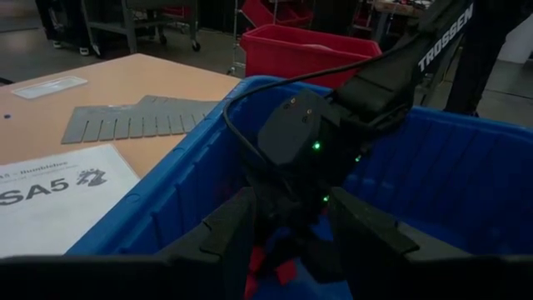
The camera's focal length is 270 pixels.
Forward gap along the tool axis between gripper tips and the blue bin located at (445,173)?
Close to 9 in.
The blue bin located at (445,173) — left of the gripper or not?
No.
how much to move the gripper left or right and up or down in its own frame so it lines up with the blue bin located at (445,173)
Go 9 in right and 4 in down.
